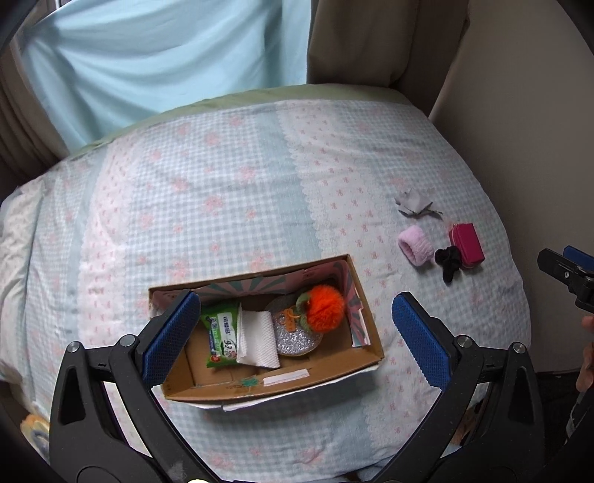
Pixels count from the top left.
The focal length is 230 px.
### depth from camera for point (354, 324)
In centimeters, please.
Approximately 34.3 centimeters

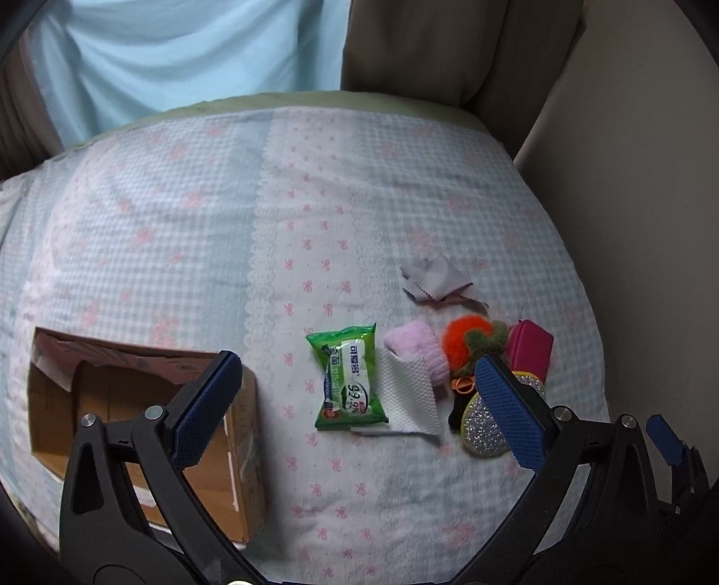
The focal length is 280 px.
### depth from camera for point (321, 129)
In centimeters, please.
Approximately 49.1 centimeters

